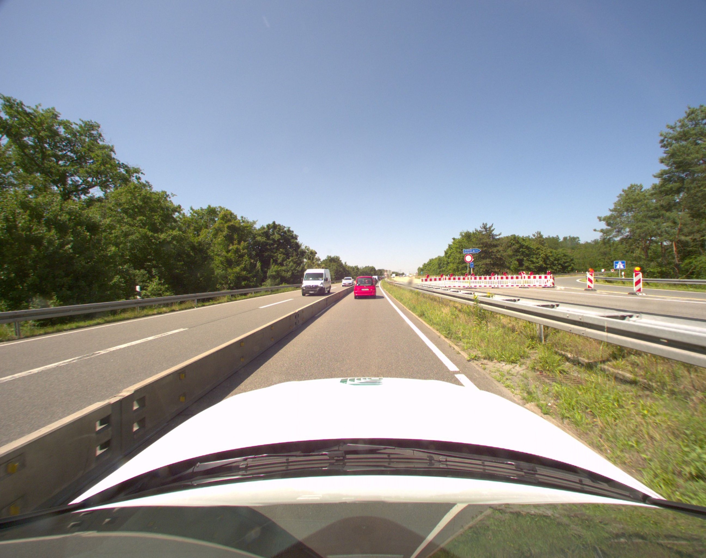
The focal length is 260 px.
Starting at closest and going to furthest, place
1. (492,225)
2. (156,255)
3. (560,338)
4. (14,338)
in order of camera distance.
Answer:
(560,338) → (14,338) → (156,255) → (492,225)

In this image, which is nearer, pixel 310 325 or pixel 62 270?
pixel 310 325

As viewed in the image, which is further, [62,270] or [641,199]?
[641,199]

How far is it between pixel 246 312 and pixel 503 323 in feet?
35.1

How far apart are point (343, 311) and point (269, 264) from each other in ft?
132

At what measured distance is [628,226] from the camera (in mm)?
37865

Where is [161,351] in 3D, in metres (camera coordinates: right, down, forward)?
(-4.21, 1.56, 5.65)

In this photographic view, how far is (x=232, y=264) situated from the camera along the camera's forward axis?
31013 mm

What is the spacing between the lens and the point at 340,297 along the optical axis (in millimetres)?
20493

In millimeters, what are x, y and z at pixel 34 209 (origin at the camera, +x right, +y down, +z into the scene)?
(-14275, -2977, 11654)

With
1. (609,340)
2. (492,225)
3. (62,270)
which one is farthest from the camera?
(492,225)

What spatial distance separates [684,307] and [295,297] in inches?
796

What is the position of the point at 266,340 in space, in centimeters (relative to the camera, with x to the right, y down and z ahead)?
(-198, 133, 571)

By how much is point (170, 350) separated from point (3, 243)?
1079 cm

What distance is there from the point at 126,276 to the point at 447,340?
68.5ft

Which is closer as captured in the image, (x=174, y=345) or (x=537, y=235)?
(x=174, y=345)

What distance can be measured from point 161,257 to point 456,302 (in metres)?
22.3

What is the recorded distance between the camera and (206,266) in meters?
23.9

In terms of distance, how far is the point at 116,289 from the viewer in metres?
17.0

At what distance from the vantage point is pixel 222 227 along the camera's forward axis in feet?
108

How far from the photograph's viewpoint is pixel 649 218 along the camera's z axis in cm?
3580

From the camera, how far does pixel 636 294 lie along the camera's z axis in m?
13.5

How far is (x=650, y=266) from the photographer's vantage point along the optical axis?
3727 cm
